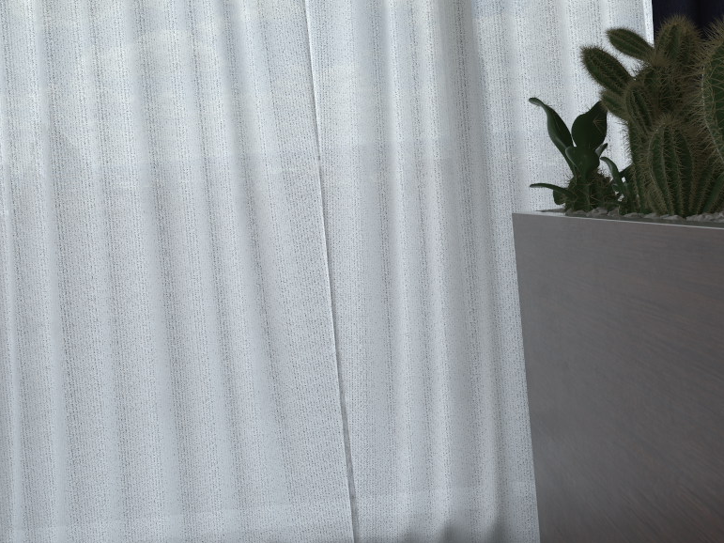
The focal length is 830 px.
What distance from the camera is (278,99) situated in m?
2.22

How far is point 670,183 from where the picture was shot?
93 centimetres

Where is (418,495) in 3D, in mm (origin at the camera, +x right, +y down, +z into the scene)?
(155, 615, 2344)

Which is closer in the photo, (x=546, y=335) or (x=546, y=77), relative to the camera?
(x=546, y=335)

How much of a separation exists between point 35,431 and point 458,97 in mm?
1470

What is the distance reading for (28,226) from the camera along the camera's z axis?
2255mm

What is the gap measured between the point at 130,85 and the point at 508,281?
3.85ft

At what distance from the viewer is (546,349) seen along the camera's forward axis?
1392mm

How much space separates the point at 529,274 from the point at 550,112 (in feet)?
0.97

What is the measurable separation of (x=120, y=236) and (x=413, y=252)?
802 millimetres

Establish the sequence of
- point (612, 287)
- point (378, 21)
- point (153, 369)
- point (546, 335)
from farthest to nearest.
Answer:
point (153, 369) → point (378, 21) → point (546, 335) → point (612, 287)

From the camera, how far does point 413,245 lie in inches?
90.0

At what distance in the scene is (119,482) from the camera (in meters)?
2.29

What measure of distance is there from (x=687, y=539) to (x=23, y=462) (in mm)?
1901

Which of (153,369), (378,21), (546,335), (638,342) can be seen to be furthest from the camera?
(153,369)

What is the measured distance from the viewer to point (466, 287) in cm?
227

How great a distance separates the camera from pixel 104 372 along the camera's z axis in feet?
7.54

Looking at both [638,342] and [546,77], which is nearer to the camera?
[638,342]

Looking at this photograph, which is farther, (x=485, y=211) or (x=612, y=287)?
(x=485, y=211)

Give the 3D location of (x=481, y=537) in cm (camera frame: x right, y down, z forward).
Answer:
(33, 73, 234)

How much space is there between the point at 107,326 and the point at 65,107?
60 cm

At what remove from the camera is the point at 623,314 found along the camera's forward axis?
99cm

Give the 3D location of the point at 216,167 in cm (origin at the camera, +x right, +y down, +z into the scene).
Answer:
(-40, -28, 225)
